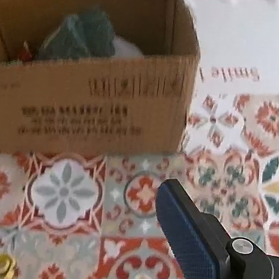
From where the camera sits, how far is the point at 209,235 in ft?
0.291

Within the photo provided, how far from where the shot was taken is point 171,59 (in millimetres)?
242

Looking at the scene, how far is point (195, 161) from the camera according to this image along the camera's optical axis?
0.372 meters

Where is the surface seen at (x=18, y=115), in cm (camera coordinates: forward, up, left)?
(29.3, 2.3, 12.2)

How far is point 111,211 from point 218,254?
26.4cm

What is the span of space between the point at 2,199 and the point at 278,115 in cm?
38.4

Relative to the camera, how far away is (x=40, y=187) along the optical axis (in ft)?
1.129

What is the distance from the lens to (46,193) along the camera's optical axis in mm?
342

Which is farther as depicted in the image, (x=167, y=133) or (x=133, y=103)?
(x=167, y=133)

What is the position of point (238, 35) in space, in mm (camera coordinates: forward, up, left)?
(496, 171, -180)

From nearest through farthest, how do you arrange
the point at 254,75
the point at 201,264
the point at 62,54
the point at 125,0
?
the point at 201,264
the point at 62,54
the point at 125,0
the point at 254,75

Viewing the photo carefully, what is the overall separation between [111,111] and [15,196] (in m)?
0.156

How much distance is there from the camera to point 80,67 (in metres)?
0.243

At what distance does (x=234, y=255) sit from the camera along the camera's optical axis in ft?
0.268

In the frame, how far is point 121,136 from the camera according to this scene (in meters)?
0.331

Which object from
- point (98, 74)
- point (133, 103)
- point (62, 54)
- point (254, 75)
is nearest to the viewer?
point (98, 74)

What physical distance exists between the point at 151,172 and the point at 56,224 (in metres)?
0.125

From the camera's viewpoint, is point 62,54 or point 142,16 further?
point 142,16

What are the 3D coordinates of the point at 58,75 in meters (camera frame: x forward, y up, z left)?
(0.248, 0.054, 0.068)

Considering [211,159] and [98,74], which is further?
[211,159]

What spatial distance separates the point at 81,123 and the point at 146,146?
3.32 inches

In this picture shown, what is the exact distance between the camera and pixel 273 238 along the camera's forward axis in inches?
12.68

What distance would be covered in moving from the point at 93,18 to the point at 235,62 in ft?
0.810
